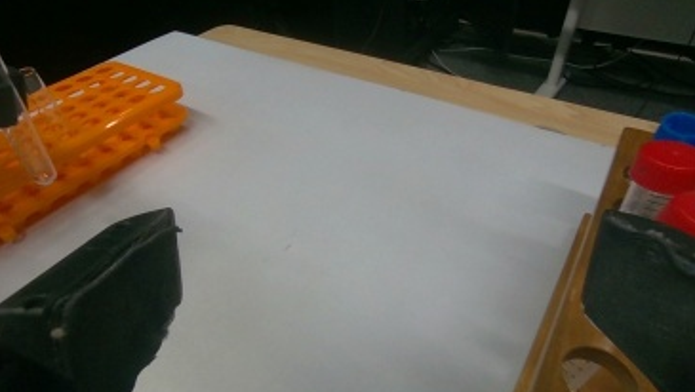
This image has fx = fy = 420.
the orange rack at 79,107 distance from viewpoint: 371 mm
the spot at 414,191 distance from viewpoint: 333 mm
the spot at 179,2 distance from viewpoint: 1248 mm
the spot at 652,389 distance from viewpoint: 132 mm
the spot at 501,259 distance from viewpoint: 279 mm
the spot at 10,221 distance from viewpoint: 304 mm
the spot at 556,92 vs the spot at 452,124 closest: The spot at 452,124
